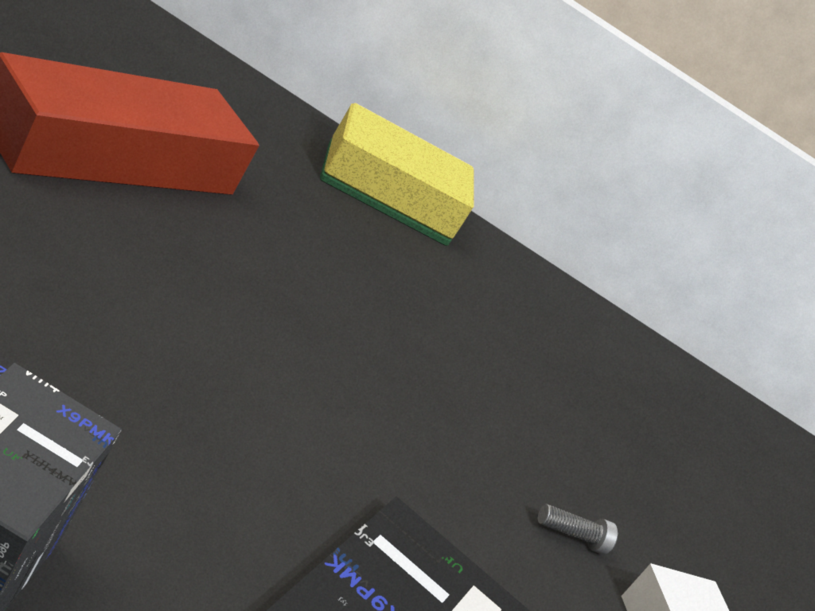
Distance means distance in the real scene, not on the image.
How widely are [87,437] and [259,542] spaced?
0.131 meters

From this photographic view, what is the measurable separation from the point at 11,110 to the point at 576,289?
453 mm

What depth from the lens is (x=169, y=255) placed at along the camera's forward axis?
0.713 meters

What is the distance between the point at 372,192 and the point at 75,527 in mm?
423

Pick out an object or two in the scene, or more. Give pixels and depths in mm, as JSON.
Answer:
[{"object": "sponge", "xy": [399, 174], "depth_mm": 881}, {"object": "block", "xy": [118, 128], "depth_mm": 714}]

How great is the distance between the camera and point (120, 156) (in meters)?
0.729

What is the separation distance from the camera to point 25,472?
1.422 feet

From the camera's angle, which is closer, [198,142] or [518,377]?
[198,142]

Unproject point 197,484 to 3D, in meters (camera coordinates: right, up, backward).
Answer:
(-0.096, -0.082, -0.577)

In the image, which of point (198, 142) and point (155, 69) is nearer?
point (198, 142)

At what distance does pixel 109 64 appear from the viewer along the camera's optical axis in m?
0.860

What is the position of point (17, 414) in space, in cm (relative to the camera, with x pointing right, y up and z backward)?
(-14.0, -3.9, -45.4)

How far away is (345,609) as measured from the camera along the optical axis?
1.785ft

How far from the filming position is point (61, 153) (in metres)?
0.704

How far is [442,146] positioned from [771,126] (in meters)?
1.924

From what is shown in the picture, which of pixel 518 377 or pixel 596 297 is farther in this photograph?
pixel 596 297

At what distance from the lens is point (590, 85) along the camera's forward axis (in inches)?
37.36

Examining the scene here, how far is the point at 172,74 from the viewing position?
0.898 meters
